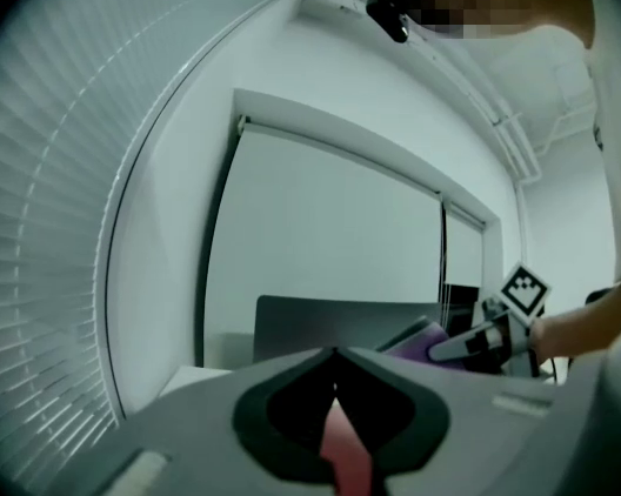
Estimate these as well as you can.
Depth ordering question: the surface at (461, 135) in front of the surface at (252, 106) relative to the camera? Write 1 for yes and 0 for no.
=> 0
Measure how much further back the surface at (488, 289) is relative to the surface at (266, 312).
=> 26.6 in.
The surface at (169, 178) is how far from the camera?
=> 14.7 in.
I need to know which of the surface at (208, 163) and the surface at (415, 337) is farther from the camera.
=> The surface at (208, 163).
